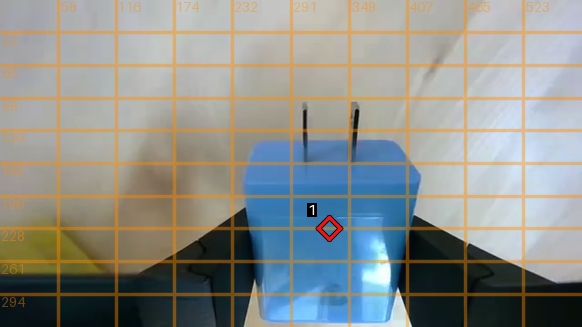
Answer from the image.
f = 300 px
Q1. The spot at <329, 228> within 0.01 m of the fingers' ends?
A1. no

